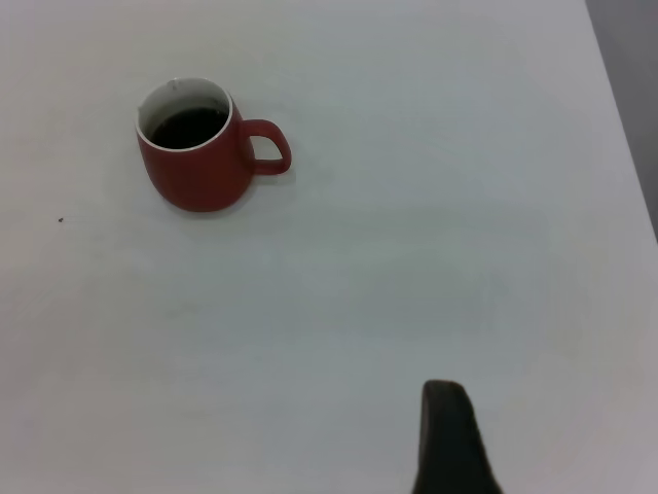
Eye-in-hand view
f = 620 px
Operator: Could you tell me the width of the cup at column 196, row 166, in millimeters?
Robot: about 96 millimeters
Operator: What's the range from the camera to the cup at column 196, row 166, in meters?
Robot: about 0.519 meters
